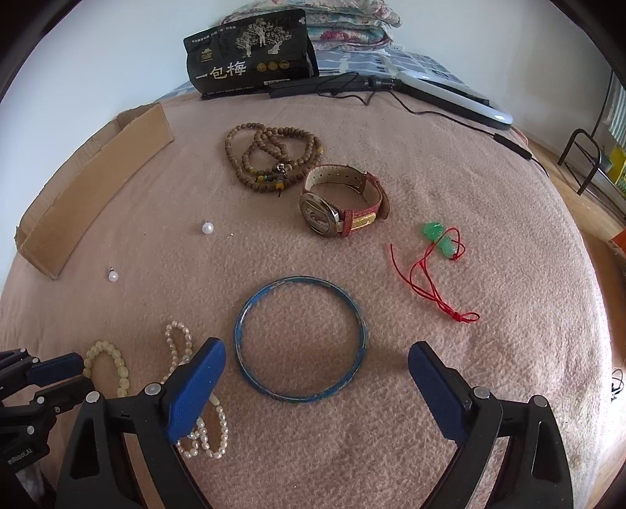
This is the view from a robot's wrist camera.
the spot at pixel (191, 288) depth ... 13.9 cm
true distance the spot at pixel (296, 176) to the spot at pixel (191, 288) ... 11.6 cm
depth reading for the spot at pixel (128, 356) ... 11.6 cm
